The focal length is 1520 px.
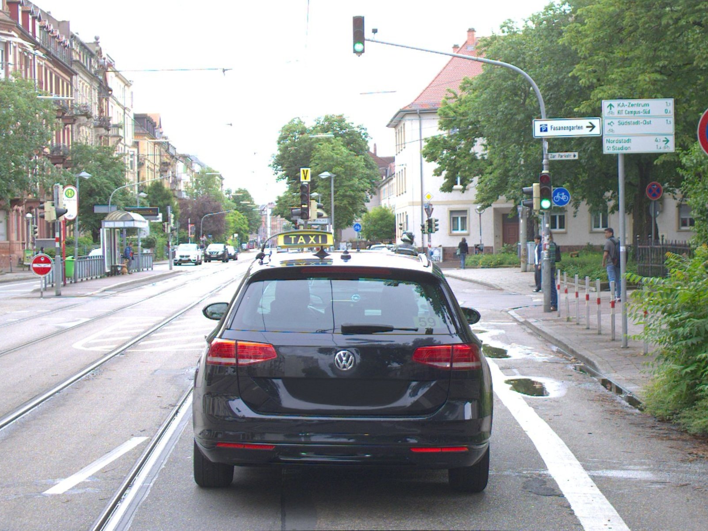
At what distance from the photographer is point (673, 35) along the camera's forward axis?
3969 cm

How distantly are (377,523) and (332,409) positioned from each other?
0.70 metres

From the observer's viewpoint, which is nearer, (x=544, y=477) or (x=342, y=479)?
(x=342, y=479)

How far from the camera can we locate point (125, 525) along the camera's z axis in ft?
26.6

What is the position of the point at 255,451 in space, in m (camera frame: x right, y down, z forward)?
(-0.52, 0.98, 8.10)

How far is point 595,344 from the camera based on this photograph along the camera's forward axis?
22.7 m

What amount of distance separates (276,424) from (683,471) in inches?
148

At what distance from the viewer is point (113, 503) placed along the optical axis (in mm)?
8835

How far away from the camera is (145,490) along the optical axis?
922 centimetres

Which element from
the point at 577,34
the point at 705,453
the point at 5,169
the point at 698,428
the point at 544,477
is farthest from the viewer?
the point at 5,169

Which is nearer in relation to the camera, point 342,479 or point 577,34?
point 342,479

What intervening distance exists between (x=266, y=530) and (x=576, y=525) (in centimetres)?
174

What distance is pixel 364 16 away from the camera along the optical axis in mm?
32724

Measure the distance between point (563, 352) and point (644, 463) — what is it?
11.3 m

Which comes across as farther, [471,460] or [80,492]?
[80,492]

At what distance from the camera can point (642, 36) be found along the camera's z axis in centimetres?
4303

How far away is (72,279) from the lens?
152 feet

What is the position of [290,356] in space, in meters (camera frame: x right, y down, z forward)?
(-0.34, 0.49, 8.17)

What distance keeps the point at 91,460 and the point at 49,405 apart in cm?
395

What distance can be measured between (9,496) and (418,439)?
8.71 ft

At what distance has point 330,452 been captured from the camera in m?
8.05

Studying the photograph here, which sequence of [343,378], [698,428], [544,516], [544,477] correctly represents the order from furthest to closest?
[698,428], [544,477], [544,516], [343,378]

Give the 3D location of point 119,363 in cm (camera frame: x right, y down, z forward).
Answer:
(-298, 124, 1931)
